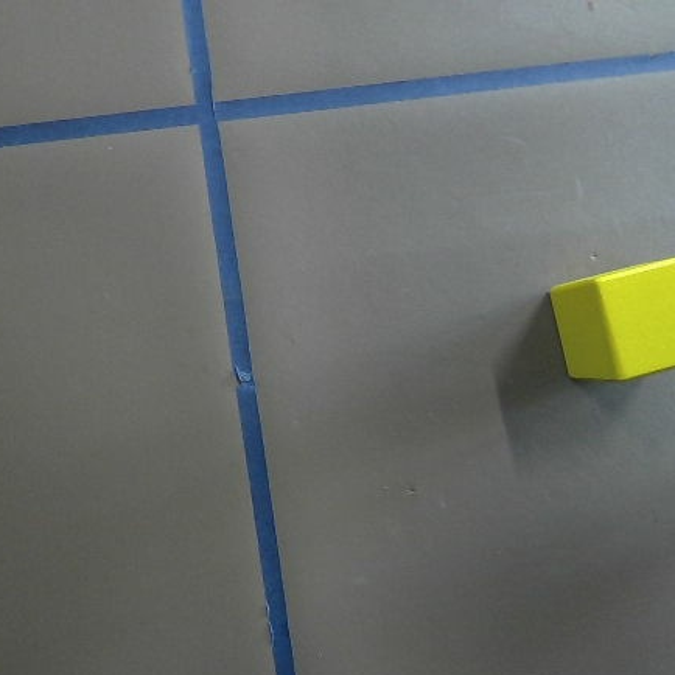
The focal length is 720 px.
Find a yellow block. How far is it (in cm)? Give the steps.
Location: (630, 322)
Edges: (620, 269), (646, 373)
Span in pixels = √((646 − 620)² + (373 − 269)²) = 107 px
Actual span ≈ 4.8 cm
Distance = focal length × actual span / span in pixels = 720 × 4.8 / 107 = 32.3 cm
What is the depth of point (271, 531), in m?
0.364
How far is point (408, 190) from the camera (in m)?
0.361
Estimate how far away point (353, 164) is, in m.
0.358
